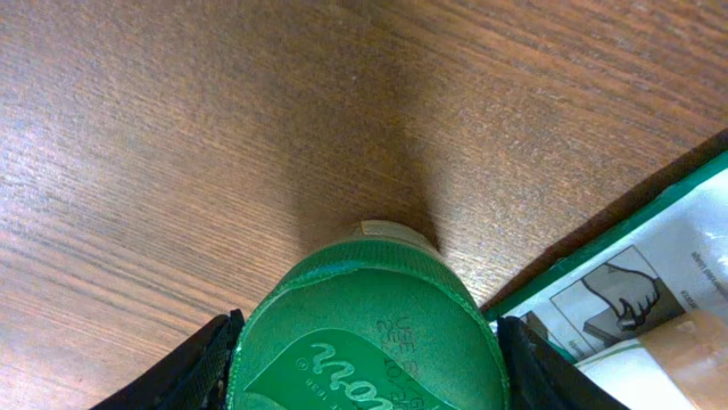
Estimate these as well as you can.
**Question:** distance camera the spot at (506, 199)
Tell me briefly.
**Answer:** Roughly 0.157 m.

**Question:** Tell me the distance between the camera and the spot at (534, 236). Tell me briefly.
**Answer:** 0.161 m.

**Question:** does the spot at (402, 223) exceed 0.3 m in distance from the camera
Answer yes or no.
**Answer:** No

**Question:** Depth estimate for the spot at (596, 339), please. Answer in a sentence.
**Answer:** The camera is 0.153 m from the spot at (596, 339).

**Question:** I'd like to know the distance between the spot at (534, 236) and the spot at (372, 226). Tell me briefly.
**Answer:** Around 0.072 m, point to point.

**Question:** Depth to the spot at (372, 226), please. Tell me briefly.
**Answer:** Roughly 0.154 m.

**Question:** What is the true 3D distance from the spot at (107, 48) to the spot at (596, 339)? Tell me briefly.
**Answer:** 0.235 m or so.

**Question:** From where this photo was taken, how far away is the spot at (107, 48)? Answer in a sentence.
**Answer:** The spot at (107, 48) sits about 0.150 m away.

